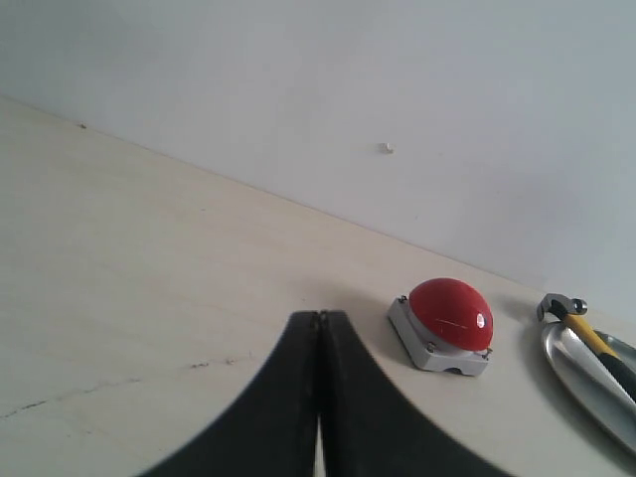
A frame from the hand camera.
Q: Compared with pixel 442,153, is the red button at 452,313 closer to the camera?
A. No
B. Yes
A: B.
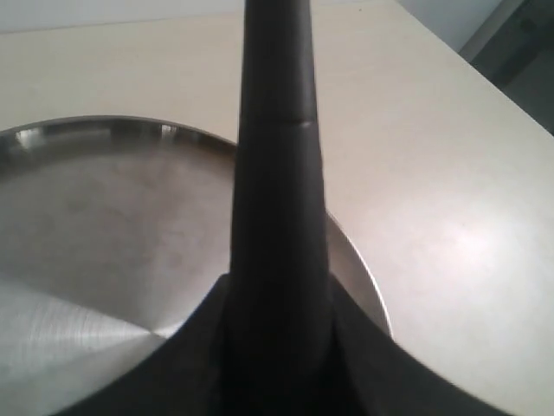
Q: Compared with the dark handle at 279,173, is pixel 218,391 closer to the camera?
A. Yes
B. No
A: A.
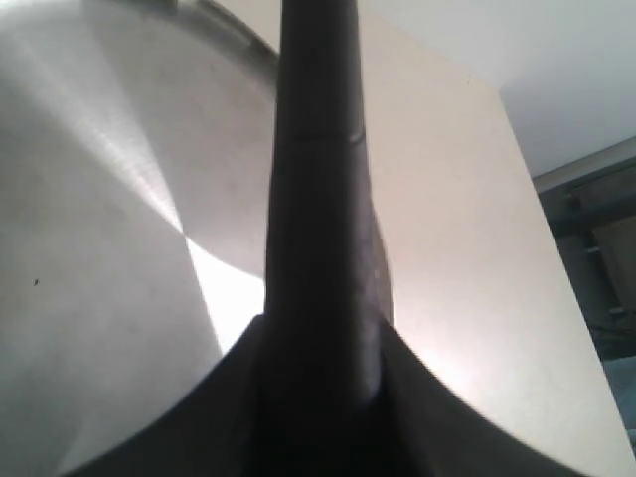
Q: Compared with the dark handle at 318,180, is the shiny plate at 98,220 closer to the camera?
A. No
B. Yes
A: A.
